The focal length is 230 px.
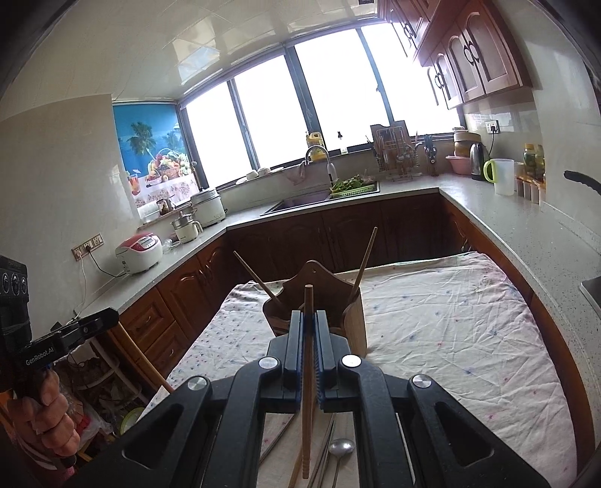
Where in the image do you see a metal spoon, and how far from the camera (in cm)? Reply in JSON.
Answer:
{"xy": [341, 448], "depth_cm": 22.9}

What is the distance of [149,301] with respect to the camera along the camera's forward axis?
968 millimetres

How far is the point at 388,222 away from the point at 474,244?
0.624 m

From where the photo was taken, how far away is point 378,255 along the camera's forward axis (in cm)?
139.5

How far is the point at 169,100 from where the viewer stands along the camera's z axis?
176.4cm

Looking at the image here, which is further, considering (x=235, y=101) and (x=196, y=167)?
(x=196, y=167)

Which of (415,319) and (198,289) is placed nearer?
(415,319)

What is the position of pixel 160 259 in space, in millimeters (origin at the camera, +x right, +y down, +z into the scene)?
(-930, 10, 1274)

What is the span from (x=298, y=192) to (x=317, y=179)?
0.679 ft

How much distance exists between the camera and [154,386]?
34.34 inches

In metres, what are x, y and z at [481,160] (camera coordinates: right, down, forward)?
(1.016, -0.558, 0.957)

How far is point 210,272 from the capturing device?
1.430 meters

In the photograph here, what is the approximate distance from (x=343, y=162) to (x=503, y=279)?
1518 mm

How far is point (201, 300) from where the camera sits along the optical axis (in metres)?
1.322

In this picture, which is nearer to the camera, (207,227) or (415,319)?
(415,319)

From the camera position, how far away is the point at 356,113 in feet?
5.410

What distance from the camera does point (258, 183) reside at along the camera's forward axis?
2.001 metres

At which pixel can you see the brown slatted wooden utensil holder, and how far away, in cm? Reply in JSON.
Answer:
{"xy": [353, 319], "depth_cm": 32.1}

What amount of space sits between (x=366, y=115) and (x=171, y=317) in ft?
6.685
